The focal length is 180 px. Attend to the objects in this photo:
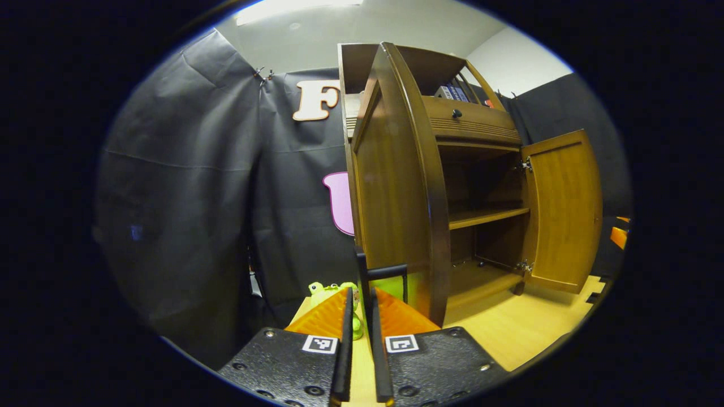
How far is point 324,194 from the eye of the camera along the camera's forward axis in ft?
2.462

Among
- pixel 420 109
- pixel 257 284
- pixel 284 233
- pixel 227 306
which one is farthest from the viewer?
pixel 284 233

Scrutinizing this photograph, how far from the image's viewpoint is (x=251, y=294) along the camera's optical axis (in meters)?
0.532

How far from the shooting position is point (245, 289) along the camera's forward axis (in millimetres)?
486

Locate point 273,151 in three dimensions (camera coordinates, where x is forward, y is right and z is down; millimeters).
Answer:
(700, -385, -274)

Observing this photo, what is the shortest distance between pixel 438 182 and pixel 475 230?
810 mm

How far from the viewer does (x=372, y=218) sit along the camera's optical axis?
29.2cm

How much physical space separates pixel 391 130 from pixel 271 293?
2.462ft

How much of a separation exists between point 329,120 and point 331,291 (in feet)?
2.595

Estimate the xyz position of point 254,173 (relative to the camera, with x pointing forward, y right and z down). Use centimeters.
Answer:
(58.3, -39.5, -14.1)

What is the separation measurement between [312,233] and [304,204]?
0.467 ft

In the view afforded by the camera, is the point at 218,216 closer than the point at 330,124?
Yes

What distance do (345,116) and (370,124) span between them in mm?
139

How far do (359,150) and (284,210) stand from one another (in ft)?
1.690

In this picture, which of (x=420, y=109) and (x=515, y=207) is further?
(x=515, y=207)

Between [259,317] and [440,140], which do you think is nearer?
[440,140]

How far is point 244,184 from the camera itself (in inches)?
18.93

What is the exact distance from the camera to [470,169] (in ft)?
2.402

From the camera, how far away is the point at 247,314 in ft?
1.446

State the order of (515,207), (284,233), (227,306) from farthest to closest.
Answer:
(284,233), (515,207), (227,306)

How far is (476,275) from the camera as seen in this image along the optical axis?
0.591m

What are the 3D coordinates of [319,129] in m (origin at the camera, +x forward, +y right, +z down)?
(0.748, -0.191, -0.404)

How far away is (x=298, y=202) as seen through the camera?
727 mm
